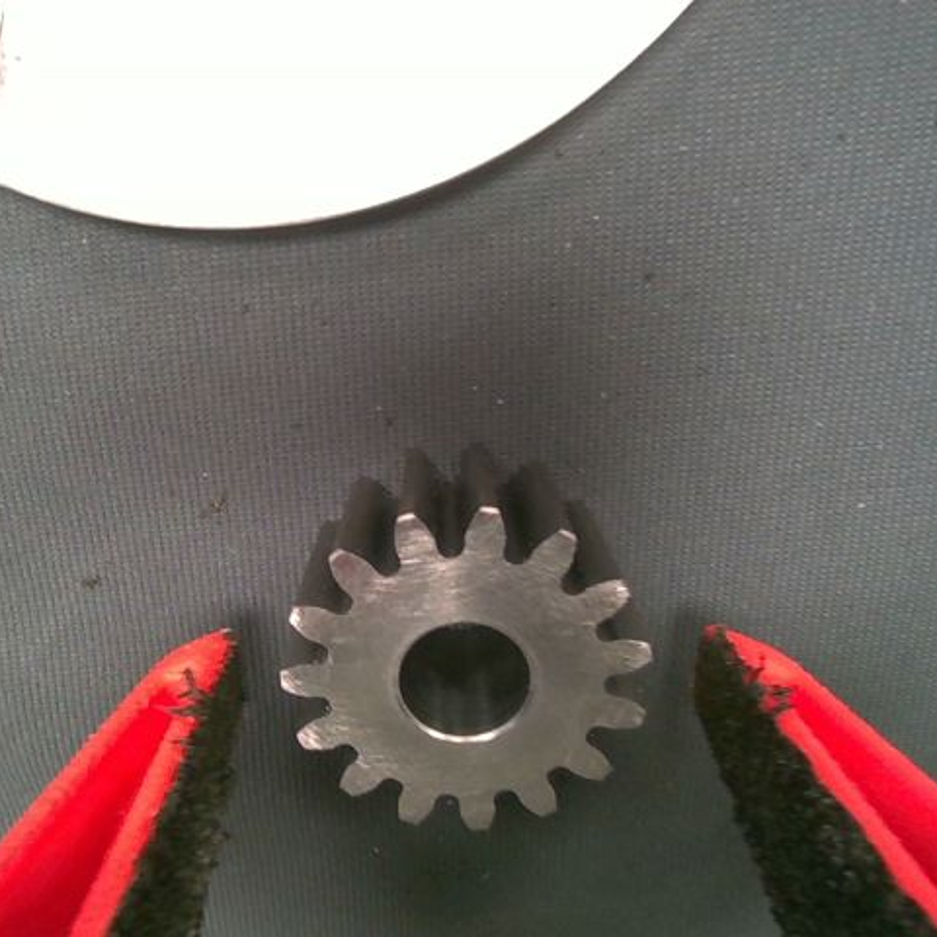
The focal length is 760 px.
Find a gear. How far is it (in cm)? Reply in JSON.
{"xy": [457, 600], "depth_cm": 8.1}
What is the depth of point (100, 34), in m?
0.074
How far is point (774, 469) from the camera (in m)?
0.098
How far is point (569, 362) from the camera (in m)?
0.094
